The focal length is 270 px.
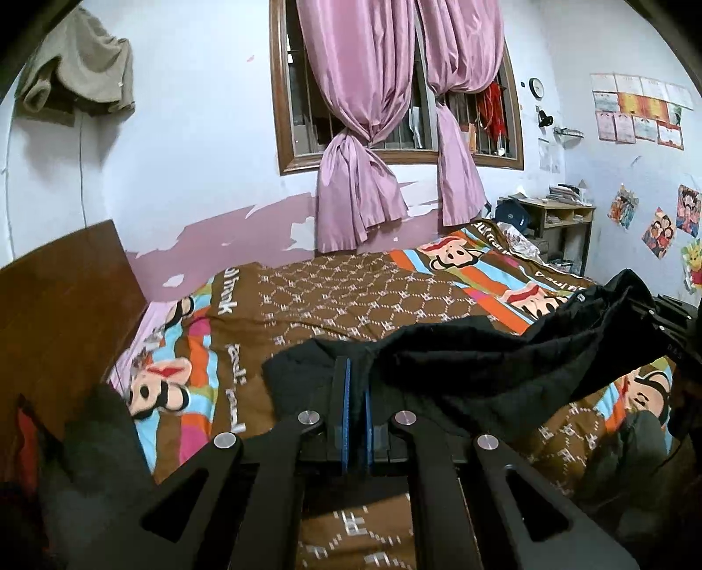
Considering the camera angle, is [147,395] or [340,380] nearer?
[340,380]

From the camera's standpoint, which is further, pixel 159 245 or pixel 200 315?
pixel 159 245

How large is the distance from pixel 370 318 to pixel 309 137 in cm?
98.8

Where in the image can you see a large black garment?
(461, 364)

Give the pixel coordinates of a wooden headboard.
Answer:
(57, 285)

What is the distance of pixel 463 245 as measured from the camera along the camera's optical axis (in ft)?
4.32

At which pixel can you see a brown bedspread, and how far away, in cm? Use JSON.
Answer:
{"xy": [334, 294], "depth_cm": 95.4}

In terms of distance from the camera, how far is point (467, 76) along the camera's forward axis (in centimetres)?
108.4

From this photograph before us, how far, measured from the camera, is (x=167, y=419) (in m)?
0.45

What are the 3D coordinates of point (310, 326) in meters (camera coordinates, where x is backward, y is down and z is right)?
(-0.698, 0.086, -0.112)

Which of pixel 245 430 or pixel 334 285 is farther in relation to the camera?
pixel 334 285

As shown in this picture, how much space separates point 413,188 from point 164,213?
4.232 feet

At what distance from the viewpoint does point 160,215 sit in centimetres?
97.9

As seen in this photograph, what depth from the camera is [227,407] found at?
1.663ft

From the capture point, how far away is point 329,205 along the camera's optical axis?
121.3 cm

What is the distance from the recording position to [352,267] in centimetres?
114.7

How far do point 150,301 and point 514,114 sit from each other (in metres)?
2.65

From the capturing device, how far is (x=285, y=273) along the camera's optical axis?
1.08 metres

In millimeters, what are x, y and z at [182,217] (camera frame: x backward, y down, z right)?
(-1029, -353, -789)

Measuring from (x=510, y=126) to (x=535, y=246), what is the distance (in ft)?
3.34
